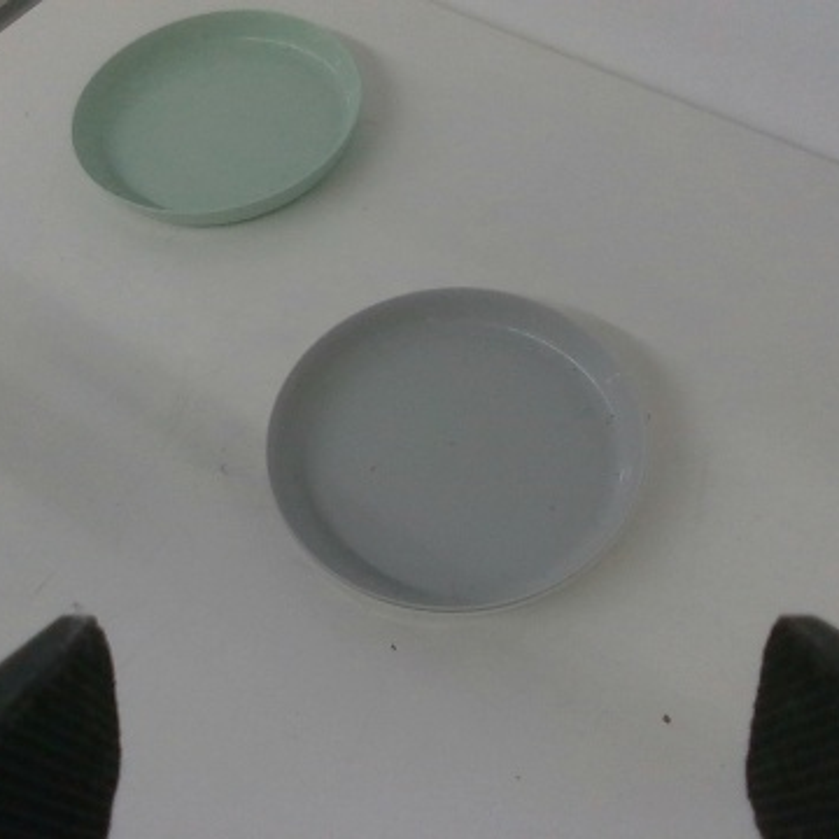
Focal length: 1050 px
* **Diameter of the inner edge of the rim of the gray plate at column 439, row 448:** 0.172 m
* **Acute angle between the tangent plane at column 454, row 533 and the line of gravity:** 90 degrees
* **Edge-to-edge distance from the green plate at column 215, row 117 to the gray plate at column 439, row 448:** 0.104 m
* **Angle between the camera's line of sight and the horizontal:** 56 degrees
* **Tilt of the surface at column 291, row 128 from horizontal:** 0 degrees
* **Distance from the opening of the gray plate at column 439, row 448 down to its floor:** 0.014 m
